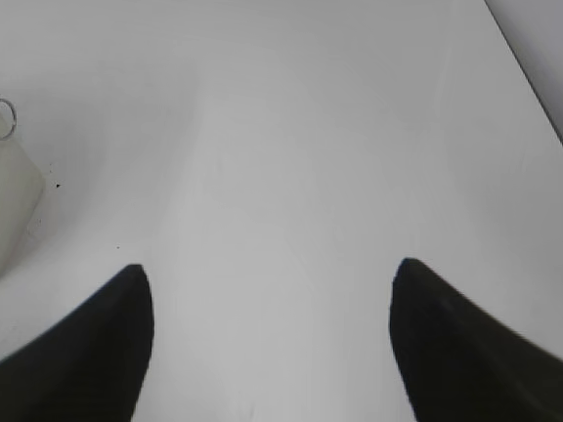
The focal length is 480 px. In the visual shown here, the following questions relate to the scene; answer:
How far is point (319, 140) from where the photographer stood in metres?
0.44

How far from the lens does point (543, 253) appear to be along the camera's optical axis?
373 millimetres

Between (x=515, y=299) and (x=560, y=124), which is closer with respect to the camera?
(x=515, y=299)

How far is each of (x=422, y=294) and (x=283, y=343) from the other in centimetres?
24.5

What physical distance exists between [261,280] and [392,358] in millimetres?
107

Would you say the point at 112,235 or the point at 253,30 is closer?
the point at 112,235

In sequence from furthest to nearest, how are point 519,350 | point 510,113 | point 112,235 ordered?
point 510,113, point 112,235, point 519,350

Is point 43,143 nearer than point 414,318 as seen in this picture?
No

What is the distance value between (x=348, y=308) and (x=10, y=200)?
0.27 meters

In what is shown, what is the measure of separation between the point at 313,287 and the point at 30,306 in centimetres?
20.5

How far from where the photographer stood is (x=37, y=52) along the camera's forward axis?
516mm

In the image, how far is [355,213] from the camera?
1.293 ft

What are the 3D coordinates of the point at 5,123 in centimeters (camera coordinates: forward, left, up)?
(37.1, 21.3, 6.8)

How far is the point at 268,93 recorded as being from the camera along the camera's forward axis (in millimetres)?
479

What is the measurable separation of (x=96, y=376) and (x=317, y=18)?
53.2cm

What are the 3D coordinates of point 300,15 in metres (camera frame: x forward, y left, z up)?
(0.554, -0.022, 0.227)

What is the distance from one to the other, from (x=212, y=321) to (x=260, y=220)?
0.09 m

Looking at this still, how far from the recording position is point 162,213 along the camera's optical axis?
395mm

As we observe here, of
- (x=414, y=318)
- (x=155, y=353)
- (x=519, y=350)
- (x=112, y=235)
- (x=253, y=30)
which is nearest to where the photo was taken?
(x=519, y=350)

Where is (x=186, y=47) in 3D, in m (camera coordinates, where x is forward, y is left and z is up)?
(0.520, 0.104, 0.178)

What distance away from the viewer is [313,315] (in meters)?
0.34

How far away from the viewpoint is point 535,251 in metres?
0.37

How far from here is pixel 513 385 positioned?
7.0cm
